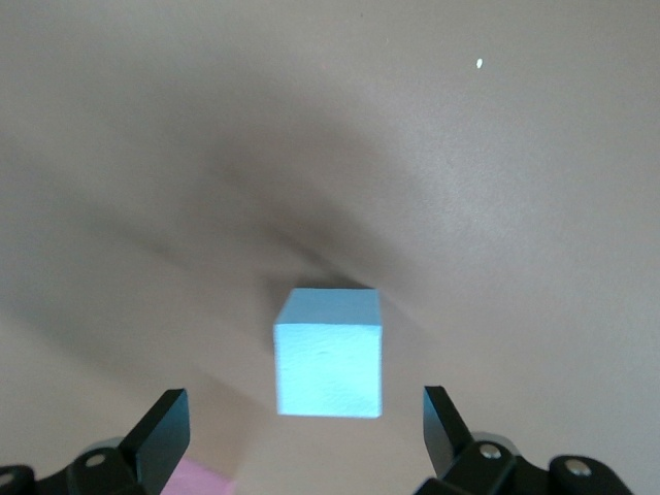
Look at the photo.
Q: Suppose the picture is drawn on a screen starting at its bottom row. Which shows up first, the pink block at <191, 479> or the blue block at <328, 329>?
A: the pink block
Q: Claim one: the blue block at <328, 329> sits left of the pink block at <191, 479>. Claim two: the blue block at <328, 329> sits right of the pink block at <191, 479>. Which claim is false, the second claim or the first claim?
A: the first claim
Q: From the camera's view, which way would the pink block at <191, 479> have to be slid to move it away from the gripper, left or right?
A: left
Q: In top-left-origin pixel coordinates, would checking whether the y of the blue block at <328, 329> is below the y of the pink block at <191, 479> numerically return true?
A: yes
